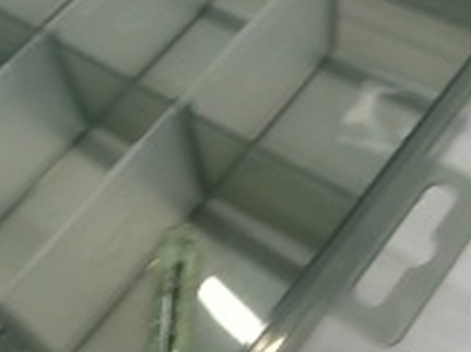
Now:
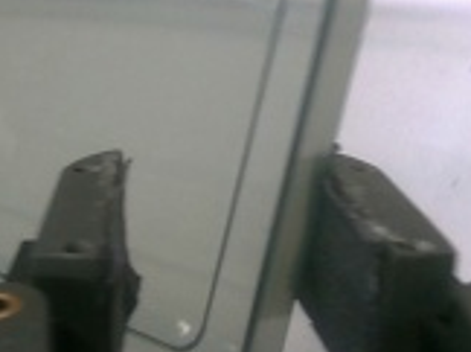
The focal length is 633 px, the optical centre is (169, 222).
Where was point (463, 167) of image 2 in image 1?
out of view
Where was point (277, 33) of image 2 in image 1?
out of view
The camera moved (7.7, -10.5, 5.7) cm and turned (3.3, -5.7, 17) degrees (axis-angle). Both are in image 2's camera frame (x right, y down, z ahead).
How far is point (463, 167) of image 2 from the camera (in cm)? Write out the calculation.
Same point in image 1: out of view, so can't triangulate
Estimated depth ≈ 12.9 cm
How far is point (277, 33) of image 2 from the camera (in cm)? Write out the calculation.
Same point in image 1: out of view, so can't triangulate
Estimated depth ≈ 15.2 cm
